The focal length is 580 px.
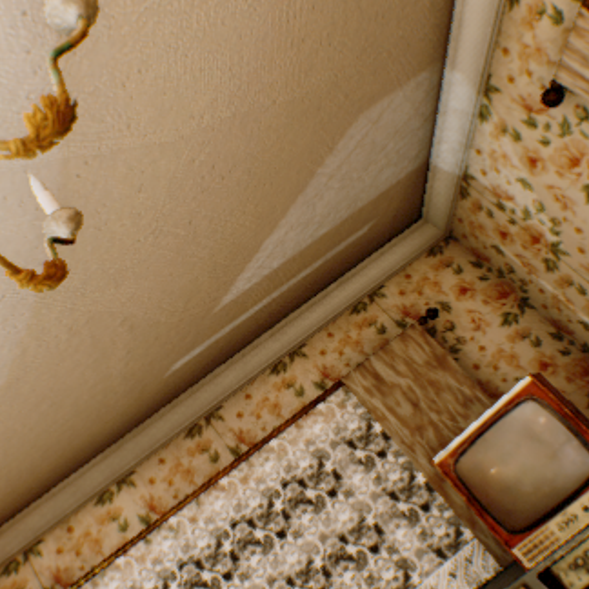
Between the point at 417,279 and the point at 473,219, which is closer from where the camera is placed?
the point at 473,219

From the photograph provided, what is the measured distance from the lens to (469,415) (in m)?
4.14

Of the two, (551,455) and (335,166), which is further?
(335,166)

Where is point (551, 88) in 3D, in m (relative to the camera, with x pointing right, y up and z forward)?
(1.24, 1.00, 2.92)

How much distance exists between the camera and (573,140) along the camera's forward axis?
3198 millimetres

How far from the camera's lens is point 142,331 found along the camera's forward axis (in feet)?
11.4

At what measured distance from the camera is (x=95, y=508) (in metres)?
4.21

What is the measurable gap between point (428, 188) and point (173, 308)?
7.16 ft

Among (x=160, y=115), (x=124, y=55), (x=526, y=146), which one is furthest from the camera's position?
(x=526, y=146)

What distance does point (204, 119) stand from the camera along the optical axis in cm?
258

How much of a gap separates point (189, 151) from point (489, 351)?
2854 mm

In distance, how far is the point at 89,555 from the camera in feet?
13.3

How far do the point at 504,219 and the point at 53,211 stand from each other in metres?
3.61

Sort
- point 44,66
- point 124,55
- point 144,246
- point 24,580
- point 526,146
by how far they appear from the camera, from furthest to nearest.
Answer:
1. point 24,580
2. point 526,146
3. point 144,246
4. point 124,55
5. point 44,66

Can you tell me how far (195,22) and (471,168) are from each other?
2.47 metres

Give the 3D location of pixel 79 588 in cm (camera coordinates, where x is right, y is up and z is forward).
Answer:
(-152, -207, 397)

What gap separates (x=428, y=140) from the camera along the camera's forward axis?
13.3 ft

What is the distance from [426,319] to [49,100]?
13.2 feet

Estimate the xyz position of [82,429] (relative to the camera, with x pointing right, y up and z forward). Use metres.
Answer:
(-1.46, -0.93, 3.88)

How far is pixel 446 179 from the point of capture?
4335 millimetres

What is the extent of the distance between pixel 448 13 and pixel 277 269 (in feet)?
5.97

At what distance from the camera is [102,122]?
7.38 feet
